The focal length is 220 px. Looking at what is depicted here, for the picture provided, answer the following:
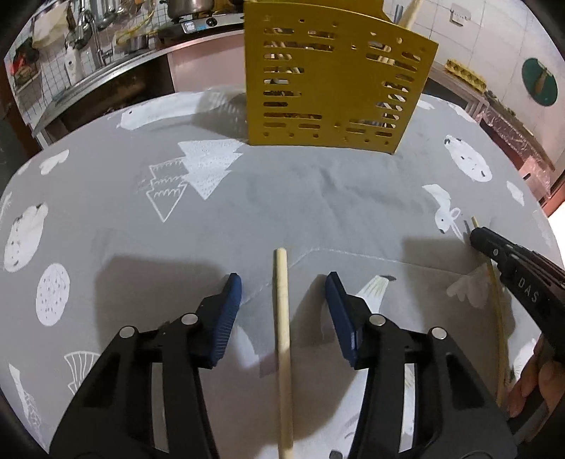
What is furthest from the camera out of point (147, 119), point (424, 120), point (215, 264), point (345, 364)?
point (424, 120)

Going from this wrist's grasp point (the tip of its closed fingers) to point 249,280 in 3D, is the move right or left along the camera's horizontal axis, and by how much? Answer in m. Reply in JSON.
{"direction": "left", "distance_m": 0.019}

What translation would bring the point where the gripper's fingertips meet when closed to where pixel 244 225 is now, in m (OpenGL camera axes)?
(-0.025, 0.034, -0.011)

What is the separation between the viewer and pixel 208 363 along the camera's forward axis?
2.47 inches

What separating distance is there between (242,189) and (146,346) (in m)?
0.123

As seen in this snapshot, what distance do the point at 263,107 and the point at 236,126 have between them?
0.181 ft

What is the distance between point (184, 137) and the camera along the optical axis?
0.616ft

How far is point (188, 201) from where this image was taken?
149mm

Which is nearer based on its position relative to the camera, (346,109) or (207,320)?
(207,320)

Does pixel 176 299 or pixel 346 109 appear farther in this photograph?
pixel 346 109

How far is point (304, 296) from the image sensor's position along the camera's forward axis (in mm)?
119

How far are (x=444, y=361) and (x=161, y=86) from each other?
1144 millimetres

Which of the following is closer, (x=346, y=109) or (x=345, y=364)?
(x=345, y=364)

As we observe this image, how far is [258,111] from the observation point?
161mm

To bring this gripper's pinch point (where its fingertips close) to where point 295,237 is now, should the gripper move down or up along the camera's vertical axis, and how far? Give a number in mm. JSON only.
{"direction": "up", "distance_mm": 27}

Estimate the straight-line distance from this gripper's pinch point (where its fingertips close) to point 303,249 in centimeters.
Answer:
2.4

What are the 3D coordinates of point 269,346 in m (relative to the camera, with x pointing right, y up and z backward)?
(-0.007, -0.064, -0.103)

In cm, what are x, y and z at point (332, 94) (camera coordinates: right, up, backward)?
(3.9, 10.3, -14.7)

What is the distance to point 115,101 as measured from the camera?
1.915 ft

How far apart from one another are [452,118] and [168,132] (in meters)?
0.462

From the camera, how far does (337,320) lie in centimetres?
9.2

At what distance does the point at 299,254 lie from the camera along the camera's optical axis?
133 mm

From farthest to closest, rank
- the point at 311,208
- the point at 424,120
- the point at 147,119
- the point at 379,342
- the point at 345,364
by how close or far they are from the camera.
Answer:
1. the point at 424,120
2. the point at 147,119
3. the point at 311,208
4. the point at 345,364
5. the point at 379,342

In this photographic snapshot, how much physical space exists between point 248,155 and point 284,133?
3.7cm

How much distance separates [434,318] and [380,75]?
0.183m

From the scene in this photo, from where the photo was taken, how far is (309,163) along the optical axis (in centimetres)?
17.7

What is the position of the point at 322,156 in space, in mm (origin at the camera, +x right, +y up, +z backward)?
(35, 60, -183)
